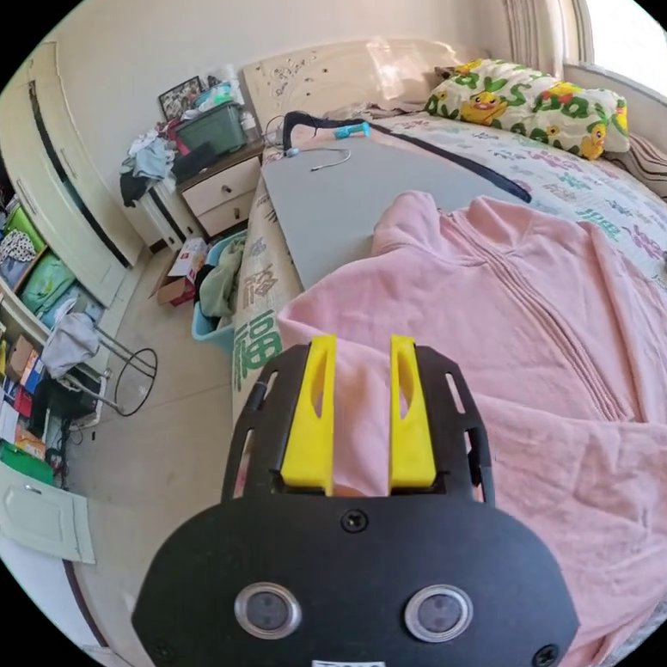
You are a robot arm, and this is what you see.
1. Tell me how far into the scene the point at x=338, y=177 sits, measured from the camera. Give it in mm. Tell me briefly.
Close to 614 mm.
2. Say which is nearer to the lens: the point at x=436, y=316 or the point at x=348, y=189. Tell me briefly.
Going with the point at x=436, y=316.
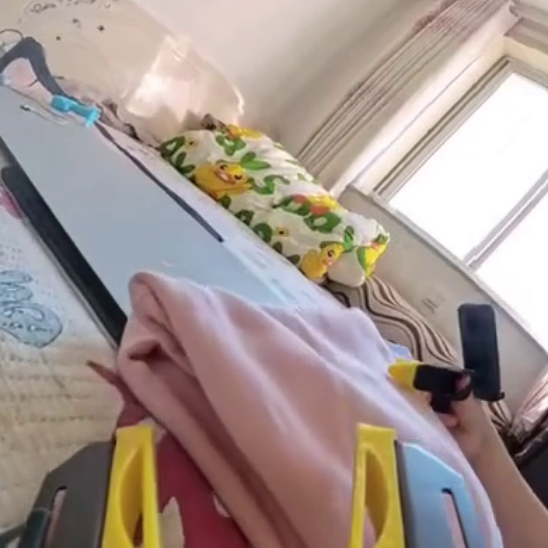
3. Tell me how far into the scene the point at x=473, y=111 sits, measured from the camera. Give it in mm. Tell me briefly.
Close to 2799 mm.
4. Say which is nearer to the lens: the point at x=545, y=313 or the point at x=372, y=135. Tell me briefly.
Going with the point at x=545, y=313.
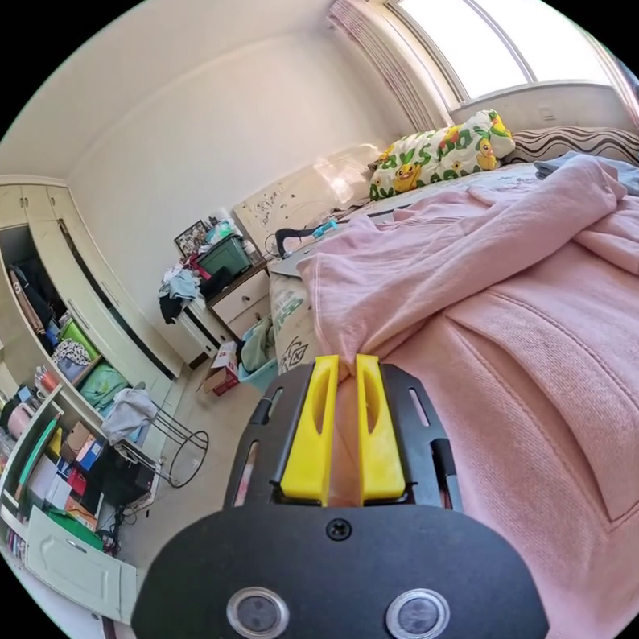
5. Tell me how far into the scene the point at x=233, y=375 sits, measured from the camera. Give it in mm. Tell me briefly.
Close to 1615 mm.
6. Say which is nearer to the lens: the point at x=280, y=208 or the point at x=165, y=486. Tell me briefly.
Going with the point at x=165, y=486.
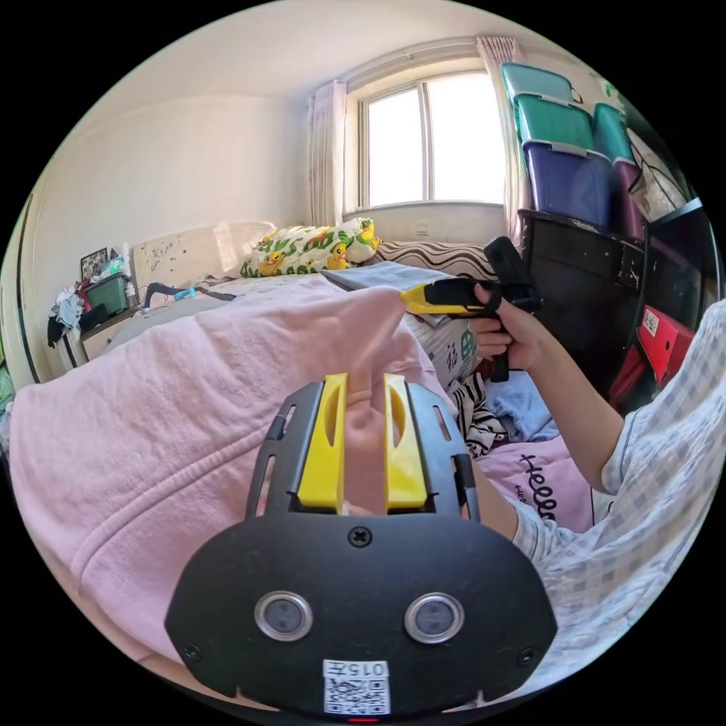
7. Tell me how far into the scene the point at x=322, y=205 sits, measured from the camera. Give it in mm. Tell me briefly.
Close to 2010 mm.
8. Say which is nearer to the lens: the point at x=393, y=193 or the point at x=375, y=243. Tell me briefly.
Going with the point at x=375, y=243.
